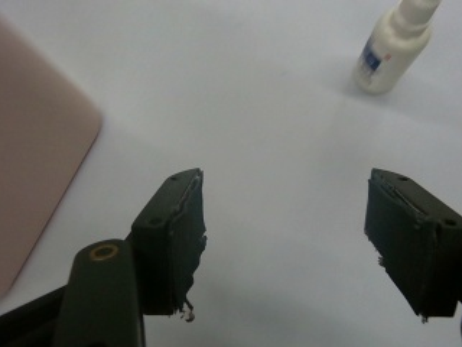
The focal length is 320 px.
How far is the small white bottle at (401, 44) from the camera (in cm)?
17.5
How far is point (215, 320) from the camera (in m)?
0.19
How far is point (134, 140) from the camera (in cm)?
21.6
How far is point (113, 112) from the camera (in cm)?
22.1
